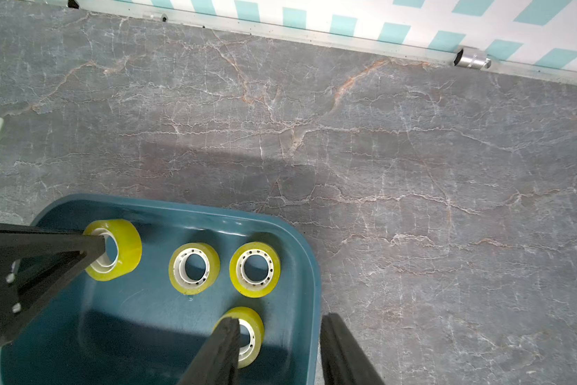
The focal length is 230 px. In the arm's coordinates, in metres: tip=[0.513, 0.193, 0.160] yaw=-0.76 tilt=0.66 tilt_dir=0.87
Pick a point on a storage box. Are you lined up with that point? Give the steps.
Storage box: pixel (308, 260)
Spot straight below the gripper: (287, 287)
Offset right in the image ≈ 0.017 m
Offset up in the image ≈ 0.026 m
Image right, in the arm's axes = (cos(yaw), sin(yaw)) = (cos(-0.76), sin(-0.76)) = (0.725, -0.689)
Image up, in the arm's axes = (-sin(yaw), cos(yaw)) = (0.689, 0.725)
Move = offset right × image right + offset up × image up = 0.017 × (0.725, -0.689) + 0.026 × (0.689, 0.725) = (0.030, 0.007) m
Goal = tip + move = (0.513, 0.193) + (0.030, 0.007) = (0.543, 0.200) m
Distance to move = √(0.030² + 0.007²) = 0.031 m
Lined up (within 0.02 m)? 0.031 ≥ 0.02, so no
